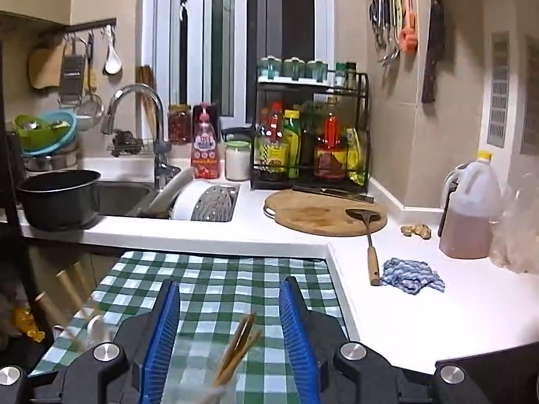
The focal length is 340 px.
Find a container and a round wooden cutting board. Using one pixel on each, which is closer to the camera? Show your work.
Container: pixel (471, 212), depth ≈ 61.2 cm
Round wooden cutting board: pixel (318, 215), depth ≈ 86.4 cm
Comparison: 61.2 < 86.4
Closer: container
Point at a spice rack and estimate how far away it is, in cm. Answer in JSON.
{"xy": [315, 98], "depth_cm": 117.2}
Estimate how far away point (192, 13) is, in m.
1.23
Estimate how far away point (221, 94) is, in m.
1.34
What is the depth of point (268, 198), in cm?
99.3
